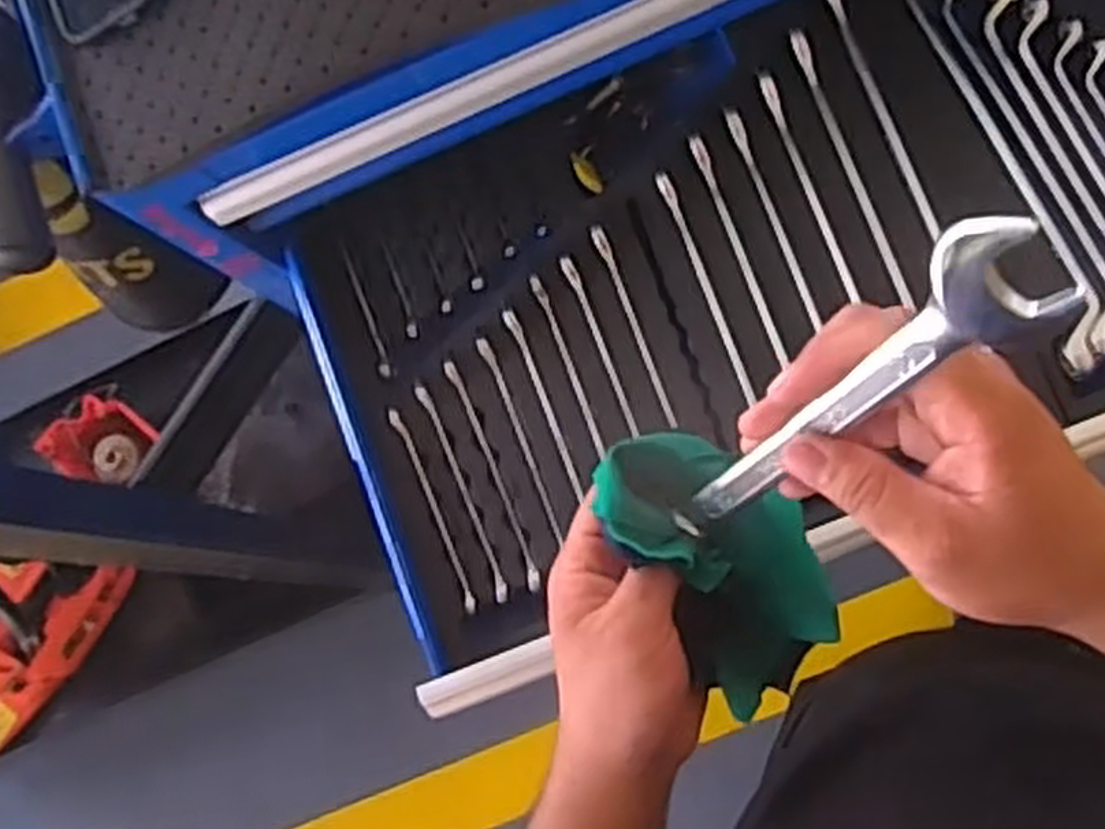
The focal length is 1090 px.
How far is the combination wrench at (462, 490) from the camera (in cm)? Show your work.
Edges: (418, 383), (506, 602)
Physical size across the view ≈ 15.8 cm
Size in the image = sqrt((506 - 418)^2 + (602 - 383)^2) = 236 px
Distance from the camera = focal length * physical size / size in the image = 1090 * 15.8 / 236 = 73.0 cm
